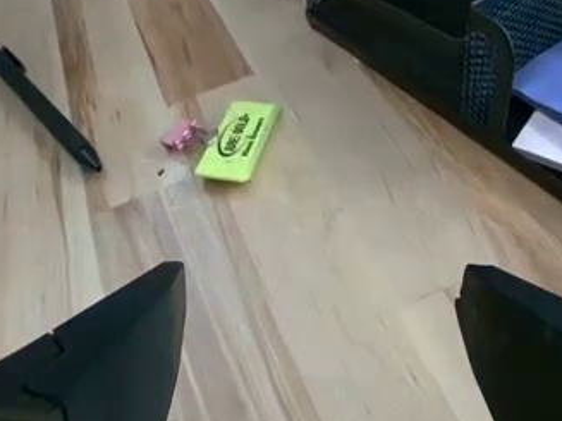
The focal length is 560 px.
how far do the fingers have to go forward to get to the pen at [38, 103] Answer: 6.9 in.
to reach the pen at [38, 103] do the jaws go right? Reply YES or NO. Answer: NO.
